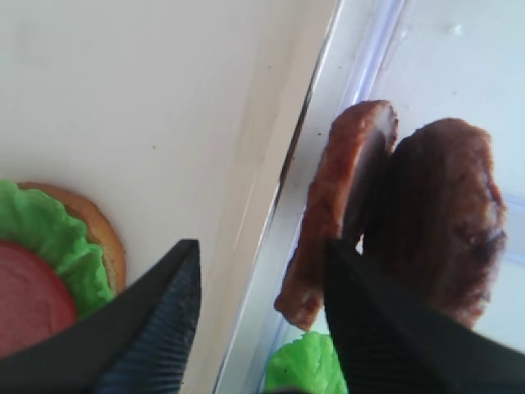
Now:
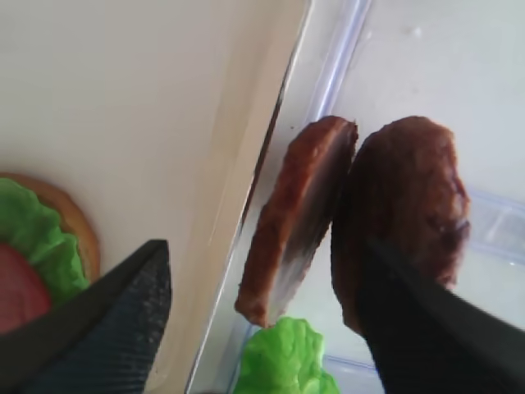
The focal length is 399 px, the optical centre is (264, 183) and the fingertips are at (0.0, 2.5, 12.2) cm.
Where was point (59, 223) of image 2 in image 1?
[85, 233]
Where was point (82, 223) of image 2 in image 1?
[108, 233]
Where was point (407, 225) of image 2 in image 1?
[434, 235]
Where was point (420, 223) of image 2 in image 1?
[448, 234]
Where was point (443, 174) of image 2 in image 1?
[476, 180]
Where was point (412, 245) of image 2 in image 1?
[439, 258]
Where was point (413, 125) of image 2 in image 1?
[445, 128]
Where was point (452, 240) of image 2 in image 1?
[484, 252]
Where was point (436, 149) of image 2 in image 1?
[470, 153]
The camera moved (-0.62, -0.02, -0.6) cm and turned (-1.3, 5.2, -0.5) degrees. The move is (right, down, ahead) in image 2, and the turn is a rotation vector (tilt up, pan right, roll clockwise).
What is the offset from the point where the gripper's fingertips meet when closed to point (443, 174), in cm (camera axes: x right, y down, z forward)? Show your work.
Match in image 1: (476, 180)
Lens distortion: small
Without the rotation = (476, 180) rotated by (1.3, -5.2, 0.5) degrees = (432, 173)
Disparity in x = 432 - 443 = -11 px
Pixels from centre = 432 - 264 = 168 px
Depth = (focal length * move right - pixels from centre * move ahead) / disparity = (399 * (-0.62) - 168 * (-0.6)) / (-11) = (-247.38 - (-100.8)) / (-11) = -146.58 / (-11) = 13.3 cm
Right of the camera = (x - centre x) * depth / focal length = (443 - 264) * 13.3 / 399 = 6.0 cm
Down from the camera = (y - centre y) * depth / focal length = (174 - 183) * 13.3 / 399 = -0.3 cm
From the fingertips = (right, down, depth) - fingertips = (6.0, -0.3, 13.3) - (0.0, 2.5, 12.2) = (6.0, -2.8, 1.1) cm
If I closed now, would that point be between the fingertips? no
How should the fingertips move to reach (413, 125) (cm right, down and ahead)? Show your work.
Match in image 1: (445, 128)
Lens distortion: small
Without the rotation = (445, 128) rotated by (1.3, -5.2, 0.5) degrees = (404, 122)
Disparity in x = 404 - 413 = -9 px, too small to triangulate
Depth ~ 15.1 cm
Right of the camera = (x - centre x) * depth / focal length = (413 - 264) * 15.1 / 399 = 5.6 cm
Down from the camera = (y - centre y) * depth / focal length = (125 - 183) * 15.1 / 399 = -2.2 cm
From the fingertips = (right, down, depth) - fingertips = (5.6, -2.2, 15.1) - (0.0, 2.5, 12.2) = (5.6, -4.7, 2.9) cm
If I closed now, would that point be between the fingertips? no
